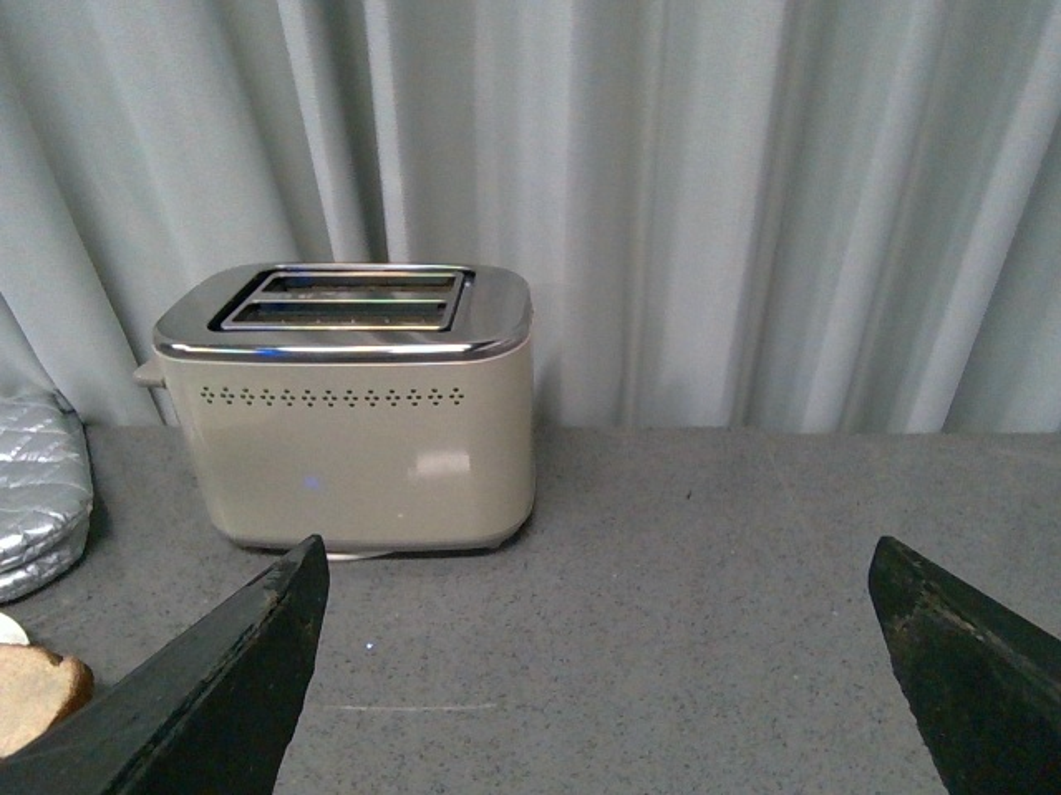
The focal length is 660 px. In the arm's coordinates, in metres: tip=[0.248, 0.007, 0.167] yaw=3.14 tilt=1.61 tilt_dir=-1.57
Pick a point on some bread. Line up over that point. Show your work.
Bread: pixel (45, 686)
Where the gripper would land: below the image
Offset right in the image ≈ -0.295 m
Offset up in the image ≈ 0.179 m
Image right, in the arm's axes = (cos(yaw), sin(yaw)) = (cos(3.14), sin(3.14)) = (-1.000, 0.002)
Image up, in the arm's axes = (-sin(yaw), cos(yaw)) = (-0.002, -1.000)
Move = offset right × image right + offset up × image up = -0.295 × (-1.000, 0.002) + 0.179 × (-0.002, -1.000) = (0.295, -0.180) m
Goal = tip + move = (0.248, 0.007) + (0.295, -0.180) = (0.543, -0.173) m
Distance to move = √(0.295² + (-0.180)²) = 0.346 m
Lined up before the move (within 0.02 m)? 0.346 ≥ 0.02, so no
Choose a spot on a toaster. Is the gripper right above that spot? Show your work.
Toaster: pixel (352, 398)
Where the gripper would land: below the image
Offset right in the image ≈ -0.126 m
Offset up in the image ≈ 0.294 m
Image right, in the arm's axes = (cos(yaw), sin(yaw)) = (cos(3.14), sin(3.14)) = (-1.000, 0.002)
Image up, in the arm's axes = (-sin(yaw), cos(yaw)) = (-0.002, -1.000)
Move = offset right × image right + offset up × image up = -0.126 × (-1.000, 0.002) + 0.294 × (-0.002, -1.000) = (0.125, -0.294) m
Goal = tip + move = (0.248, 0.007) + (0.125, -0.294) = (0.373, -0.287) m
Distance to move = √(0.125² + (-0.294)²) = 0.319 m
Lined up (within 0.02 m)? 0.319 ≥ 0.02, so no
